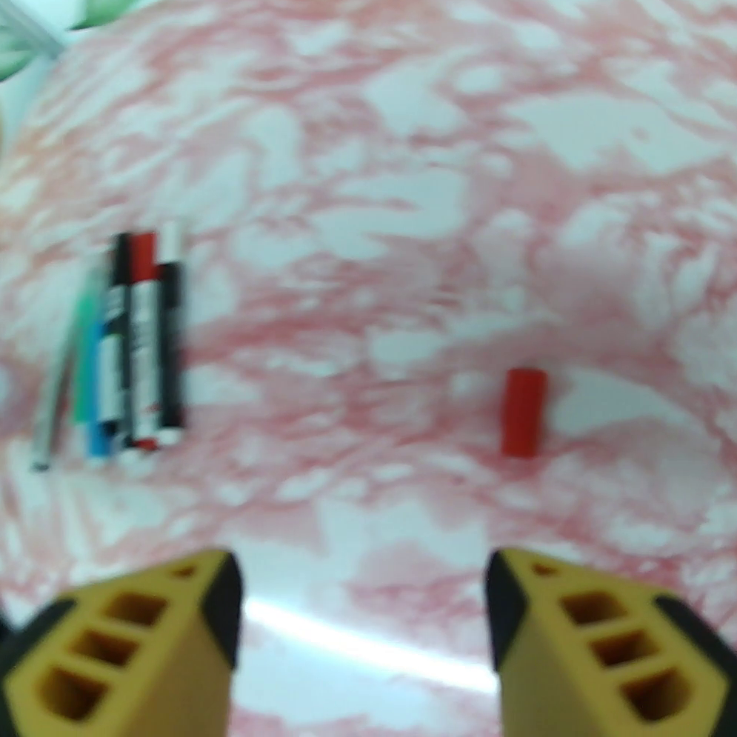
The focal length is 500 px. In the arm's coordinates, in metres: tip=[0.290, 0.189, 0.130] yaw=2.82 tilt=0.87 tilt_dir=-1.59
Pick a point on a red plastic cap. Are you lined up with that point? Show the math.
Red plastic cap: pixel (524, 401)
Going straight down, the gripper lands at: (469, 537)
Error right in the picture ≈ 0.028 m
Error up in the picture ≈ 0.058 m
Picture right, in the arm's axes = (cos(yaw), sin(yaw)) = (cos(2.82), sin(2.82)) = (-0.949, 0.316)
Picture up, in the arm's axes = (-sin(yaw), cos(yaw)) = (-0.316, -0.949)
Move = error right × picture right + error up × picture up = 0.028 × (-0.949, 0.316) + 0.058 × (-0.316, -0.949) = (-0.045, -0.046) m
Target = tip + move = (0.290, 0.189) + (-0.045, -0.046) = (0.245, 0.143) m
Distance to move = √((-0.045)² + (-0.046)²) = 0.064 m
Lined up (within 0.02 m)? 0.064 ≥ 0.02, so no
